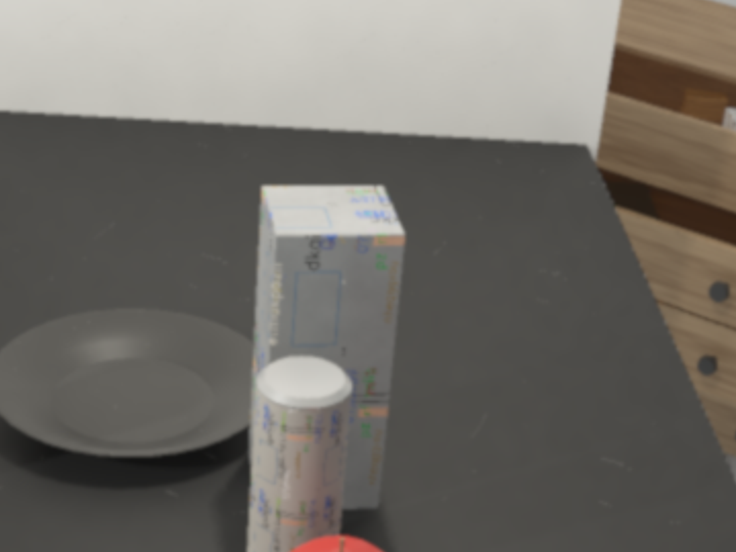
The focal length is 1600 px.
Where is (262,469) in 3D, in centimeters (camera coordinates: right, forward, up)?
(-5.9, 89.7, -10.8)

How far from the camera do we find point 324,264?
923mm

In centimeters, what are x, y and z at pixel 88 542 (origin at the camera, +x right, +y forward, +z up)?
(-16.6, 96.0, -16.0)

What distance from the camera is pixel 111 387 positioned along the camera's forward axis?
1.109 metres

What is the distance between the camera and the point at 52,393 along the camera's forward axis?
109.7 centimetres

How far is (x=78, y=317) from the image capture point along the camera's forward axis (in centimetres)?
115.8

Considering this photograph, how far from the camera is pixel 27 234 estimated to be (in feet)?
4.314

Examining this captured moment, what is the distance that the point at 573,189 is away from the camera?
1.486 metres

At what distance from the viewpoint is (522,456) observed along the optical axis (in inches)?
42.40

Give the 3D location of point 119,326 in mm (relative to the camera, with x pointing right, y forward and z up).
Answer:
(-179, 1162, -36)

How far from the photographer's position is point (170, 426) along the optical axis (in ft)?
3.516

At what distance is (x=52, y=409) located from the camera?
1078mm
